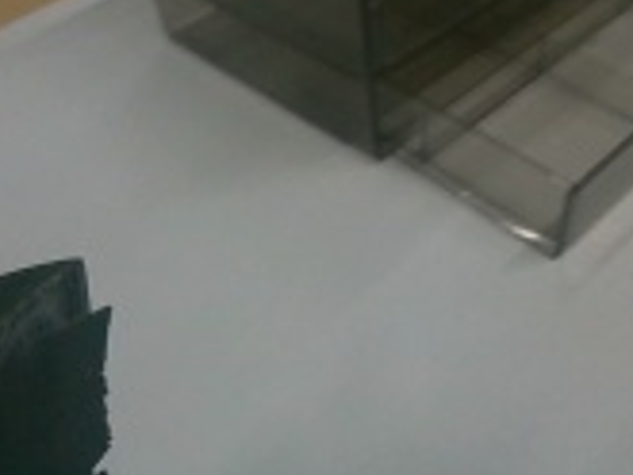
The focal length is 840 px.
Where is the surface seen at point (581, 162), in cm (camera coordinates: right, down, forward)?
(10.0, -2.8, 30.4)

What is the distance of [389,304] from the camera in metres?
0.268

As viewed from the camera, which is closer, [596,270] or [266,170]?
[596,270]

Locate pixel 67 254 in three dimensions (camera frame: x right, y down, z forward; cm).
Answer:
(-8.4, 0.6, 30.0)

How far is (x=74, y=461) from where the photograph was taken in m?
0.082

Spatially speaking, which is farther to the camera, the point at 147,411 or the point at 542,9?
the point at 542,9

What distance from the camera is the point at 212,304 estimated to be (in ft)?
0.907

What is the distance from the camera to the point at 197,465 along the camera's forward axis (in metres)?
0.237

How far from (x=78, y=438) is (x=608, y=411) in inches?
7.26

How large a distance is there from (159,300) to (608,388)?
14.5 centimetres

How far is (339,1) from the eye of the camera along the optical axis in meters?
0.281

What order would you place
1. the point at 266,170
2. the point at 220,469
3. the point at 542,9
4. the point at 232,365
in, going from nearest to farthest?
the point at 220,469 < the point at 232,365 < the point at 266,170 < the point at 542,9

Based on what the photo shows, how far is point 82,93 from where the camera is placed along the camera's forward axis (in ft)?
1.195

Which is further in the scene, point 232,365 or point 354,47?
point 354,47

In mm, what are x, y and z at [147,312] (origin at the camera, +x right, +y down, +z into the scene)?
(-53, 24, 277)

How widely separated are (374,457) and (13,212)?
167mm

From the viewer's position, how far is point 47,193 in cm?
32.2

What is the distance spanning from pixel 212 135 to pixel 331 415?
0.139m

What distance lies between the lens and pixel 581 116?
1.052 feet

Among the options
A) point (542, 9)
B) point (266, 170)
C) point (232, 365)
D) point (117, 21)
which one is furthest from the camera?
point (117, 21)

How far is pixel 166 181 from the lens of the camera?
1.051 feet

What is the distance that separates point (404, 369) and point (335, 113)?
0.112 m

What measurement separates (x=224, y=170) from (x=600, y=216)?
0.458 feet
